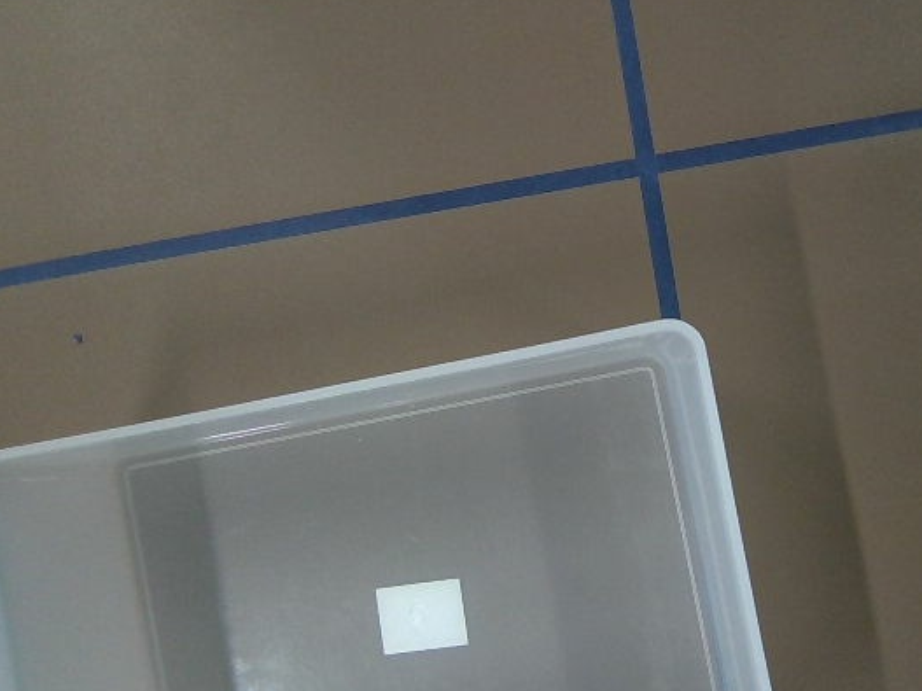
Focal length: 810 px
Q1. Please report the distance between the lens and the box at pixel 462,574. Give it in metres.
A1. 0.426 metres.

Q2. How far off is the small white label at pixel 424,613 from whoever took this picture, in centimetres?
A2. 42.6 centimetres.

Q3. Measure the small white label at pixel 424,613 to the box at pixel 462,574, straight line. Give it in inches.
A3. 1.1 inches.

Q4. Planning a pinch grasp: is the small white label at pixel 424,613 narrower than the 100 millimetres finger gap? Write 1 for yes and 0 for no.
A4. 1

